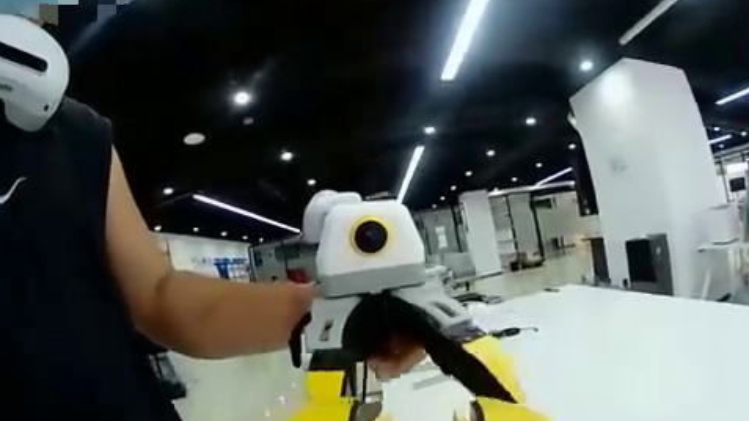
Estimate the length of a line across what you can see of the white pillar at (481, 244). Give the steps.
Physical size ≈ 141.0 cm
Edge pixels: (473, 193), (487, 273)
Apparent size = √((487 − 473)² + (273 − 193)²) = 81 px
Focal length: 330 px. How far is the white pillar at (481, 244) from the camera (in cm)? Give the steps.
Depth = focal length × physical size ÷ apparent size = 330 × 141.0 ÷ 81 = 574.4 cm
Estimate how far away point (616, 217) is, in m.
2.947
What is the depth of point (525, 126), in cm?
408.6
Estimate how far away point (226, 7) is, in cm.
142.5
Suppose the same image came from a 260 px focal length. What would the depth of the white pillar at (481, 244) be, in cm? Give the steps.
Depth = focal length × physical size ÷ apparent size = 260 × 141.0 ÷ 81 = 452.6 cm
